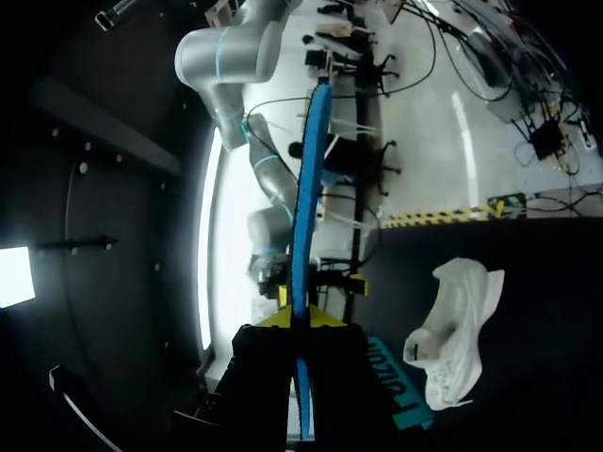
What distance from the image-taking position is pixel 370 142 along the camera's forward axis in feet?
9.153

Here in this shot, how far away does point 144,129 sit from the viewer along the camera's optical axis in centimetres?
191.7

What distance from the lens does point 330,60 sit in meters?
2.590

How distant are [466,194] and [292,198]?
4.009ft

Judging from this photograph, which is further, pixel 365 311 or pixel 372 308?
pixel 365 311

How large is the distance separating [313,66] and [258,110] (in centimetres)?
156.8

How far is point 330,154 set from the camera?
2.006m

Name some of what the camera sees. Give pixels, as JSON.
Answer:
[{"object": "insole", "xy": [306, 217]}]

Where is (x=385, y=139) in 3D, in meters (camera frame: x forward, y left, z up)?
(2.259, -1.101, 1.202)

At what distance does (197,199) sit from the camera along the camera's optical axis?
2.752 m

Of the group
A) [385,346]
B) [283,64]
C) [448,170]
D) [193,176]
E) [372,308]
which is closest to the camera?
[385,346]

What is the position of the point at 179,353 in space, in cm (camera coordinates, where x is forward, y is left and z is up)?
(272.7, 234.0, -233.8)

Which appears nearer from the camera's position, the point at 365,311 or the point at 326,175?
the point at 365,311

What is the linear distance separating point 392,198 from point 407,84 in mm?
1392

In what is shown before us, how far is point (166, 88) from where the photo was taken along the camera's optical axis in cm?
204.6

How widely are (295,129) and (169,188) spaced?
2365mm

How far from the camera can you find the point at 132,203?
200.5 cm

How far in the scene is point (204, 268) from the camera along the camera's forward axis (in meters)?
2.883
